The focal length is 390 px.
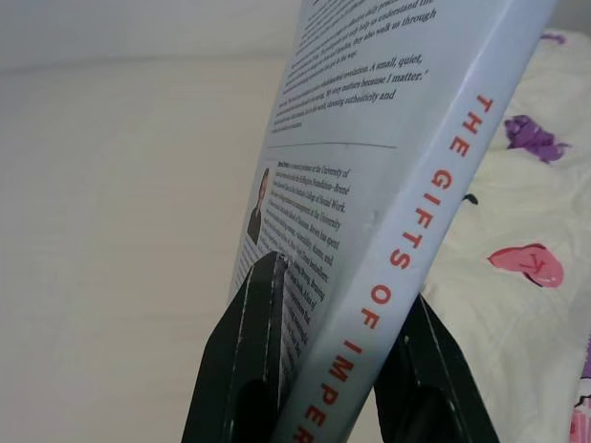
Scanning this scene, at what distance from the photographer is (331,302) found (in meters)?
0.069

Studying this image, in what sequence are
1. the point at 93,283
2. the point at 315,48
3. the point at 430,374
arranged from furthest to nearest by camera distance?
the point at 93,283 → the point at 315,48 → the point at 430,374

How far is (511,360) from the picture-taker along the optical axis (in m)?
0.353

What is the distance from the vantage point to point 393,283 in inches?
2.56

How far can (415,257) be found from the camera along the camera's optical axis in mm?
65

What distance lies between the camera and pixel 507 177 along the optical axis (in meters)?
0.550

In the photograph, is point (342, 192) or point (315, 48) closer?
point (342, 192)

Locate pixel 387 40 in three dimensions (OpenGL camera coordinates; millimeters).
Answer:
(23, 44, -95)

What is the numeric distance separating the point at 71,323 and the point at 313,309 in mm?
460

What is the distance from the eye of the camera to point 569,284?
0.404 metres

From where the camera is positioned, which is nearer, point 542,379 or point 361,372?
point 361,372

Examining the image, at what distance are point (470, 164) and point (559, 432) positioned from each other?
15.31 inches

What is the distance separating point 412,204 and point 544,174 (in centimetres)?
59.0

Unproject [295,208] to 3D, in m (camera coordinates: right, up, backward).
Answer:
(0.000, 0.004, -0.120)

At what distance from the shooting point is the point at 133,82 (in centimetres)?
82.8

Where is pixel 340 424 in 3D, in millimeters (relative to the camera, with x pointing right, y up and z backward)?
(8, -35, -66)

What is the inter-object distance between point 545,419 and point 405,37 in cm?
38.7

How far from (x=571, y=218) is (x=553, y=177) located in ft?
0.308

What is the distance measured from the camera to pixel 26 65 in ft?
2.935

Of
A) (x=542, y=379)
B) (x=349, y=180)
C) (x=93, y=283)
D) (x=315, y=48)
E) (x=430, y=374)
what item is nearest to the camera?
(x=430, y=374)

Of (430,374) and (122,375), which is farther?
(122,375)

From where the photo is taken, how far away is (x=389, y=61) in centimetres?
9.1

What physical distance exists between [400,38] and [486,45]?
2.9 cm
